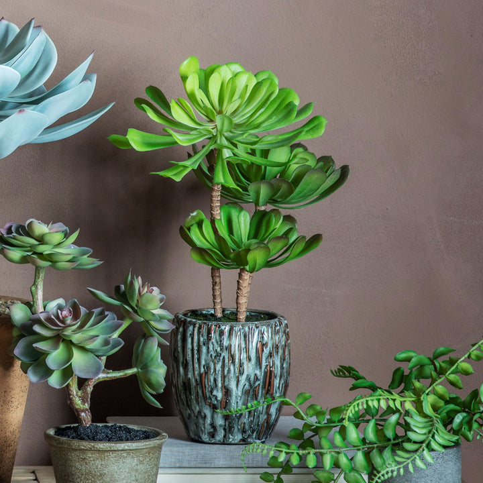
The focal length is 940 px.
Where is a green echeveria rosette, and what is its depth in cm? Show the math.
Pixel: (222, 119)
Edges: (109, 137), (320, 117)
Size in pixels = sqrt((320 - 109)**2 + (137 - 117)**2) = 212 px
Real size ~ 23.3 cm
Distance = focal length * real size / size in pixels = 940 * 23.3 / 212 = 103.3 cm
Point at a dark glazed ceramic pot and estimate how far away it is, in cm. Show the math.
Pixel: (228, 374)
Edges: (221, 443), (232, 310)
Size in pixels = sqrt((232 - 221)**2 + (443 - 310)**2) = 133 px
Real size ~ 14.8 cm
Distance = focal length * real size / size in pixels = 940 * 14.8 / 133 = 104.6 cm
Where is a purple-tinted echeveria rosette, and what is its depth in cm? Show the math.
Pixel: (64, 341)
Edges: (13, 343), (120, 339)
Size in pixels = sqrt((120 - 13)**2 + (343 - 339)**2) = 107 px
Real size ~ 10.5 cm
Distance = focal length * real size / size in pixels = 940 * 10.5 / 107 = 92.2 cm
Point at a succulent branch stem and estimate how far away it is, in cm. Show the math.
Pixel: (212, 218)
Edges: (213, 149), (217, 317)
Size in pixels = sqrt((217 - 213)**2 + (317 - 149)**2) = 168 px
Real size ~ 19.7 cm
Distance = focal length * real size / size in pixels = 940 * 19.7 / 168 = 110.2 cm
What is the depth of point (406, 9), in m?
1.266
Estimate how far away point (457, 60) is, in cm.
127.2
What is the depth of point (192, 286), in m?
1.223
